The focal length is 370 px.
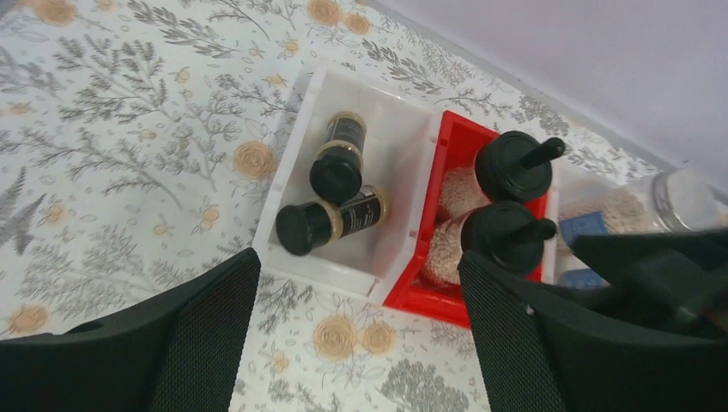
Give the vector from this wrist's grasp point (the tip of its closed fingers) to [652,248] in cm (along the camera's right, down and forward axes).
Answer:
(16.3, 0.3, 5.5)

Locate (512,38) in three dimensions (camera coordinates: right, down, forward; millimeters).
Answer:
(182, -213, 454)

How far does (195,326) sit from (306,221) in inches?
7.24

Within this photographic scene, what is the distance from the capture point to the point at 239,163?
0.35 meters

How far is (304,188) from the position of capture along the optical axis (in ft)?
1.18

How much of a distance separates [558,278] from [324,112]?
0.30 m

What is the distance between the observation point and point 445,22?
465 mm

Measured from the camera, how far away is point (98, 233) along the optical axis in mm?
300

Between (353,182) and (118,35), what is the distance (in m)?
0.27

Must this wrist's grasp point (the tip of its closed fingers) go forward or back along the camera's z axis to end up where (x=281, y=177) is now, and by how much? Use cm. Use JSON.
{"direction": "forward", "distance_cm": 12.7}

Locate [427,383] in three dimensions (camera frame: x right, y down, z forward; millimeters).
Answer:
(59, 165, 349)

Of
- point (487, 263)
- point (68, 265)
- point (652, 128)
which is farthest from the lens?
point (652, 128)

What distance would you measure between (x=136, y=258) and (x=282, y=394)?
0.17 metres

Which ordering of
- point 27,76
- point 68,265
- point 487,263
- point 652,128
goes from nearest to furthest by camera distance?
point 487,263, point 68,265, point 27,76, point 652,128

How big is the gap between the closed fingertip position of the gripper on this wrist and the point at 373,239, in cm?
21.9

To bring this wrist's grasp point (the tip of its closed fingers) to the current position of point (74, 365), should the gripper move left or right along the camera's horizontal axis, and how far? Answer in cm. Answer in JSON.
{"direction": "left", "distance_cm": 4.1}

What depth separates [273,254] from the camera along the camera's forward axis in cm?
29.5

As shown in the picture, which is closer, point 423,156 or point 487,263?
point 487,263

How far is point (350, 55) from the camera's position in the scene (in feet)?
1.37

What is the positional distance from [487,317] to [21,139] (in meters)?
0.38

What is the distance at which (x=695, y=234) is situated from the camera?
0.614ft

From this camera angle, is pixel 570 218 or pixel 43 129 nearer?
pixel 43 129

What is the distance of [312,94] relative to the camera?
30.2 cm

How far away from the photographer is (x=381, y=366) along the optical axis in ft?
1.12

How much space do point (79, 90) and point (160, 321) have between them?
347mm

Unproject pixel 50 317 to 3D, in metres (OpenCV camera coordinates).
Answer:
(-0.239, 0.081, 0.276)

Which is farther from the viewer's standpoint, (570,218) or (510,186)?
(570,218)
